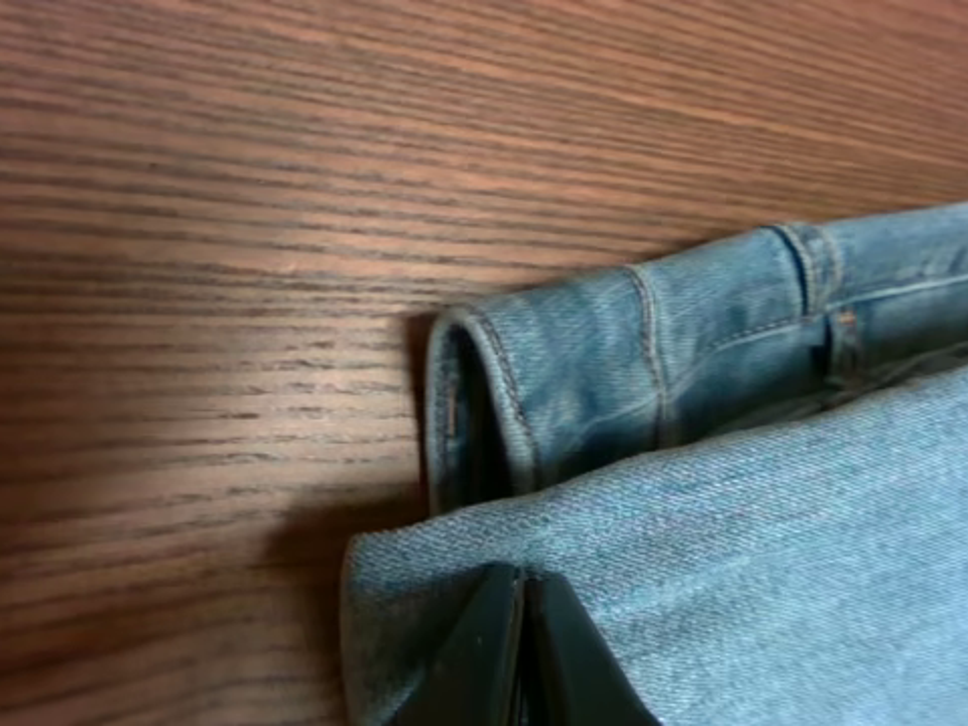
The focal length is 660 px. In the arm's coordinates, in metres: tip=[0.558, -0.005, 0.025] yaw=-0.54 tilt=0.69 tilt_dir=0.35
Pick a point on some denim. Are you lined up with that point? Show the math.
Denim: at (811, 430)
Where the gripper would land if it went straight down: (440, 548)
Offset right in the picture ~ 0.066 m
Offset up in the picture ~ 0.023 m
Picture right, in the arm's axes = (cos(yaw), sin(yaw)) = (cos(-0.54), sin(-0.54)) = (0.858, -0.514)
Picture up, in the arm's axes = (-sin(yaw), cos(yaw)) = (0.514, 0.858)
Move = offset right * picture right + offset up * picture up = 0.066 * (0.858, -0.514) + 0.023 * (0.514, 0.858) = (0.068, -0.014) m
Target = tip + move = (0.558, -0.005) + (0.068, -0.014) = (0.626, -0.019) m
Distance to move = sqrt(0.068**2 + (-0.014)**2) = 0.069 m
Lined up (within 0.02 m)? 0.069 >= 0.02, so no
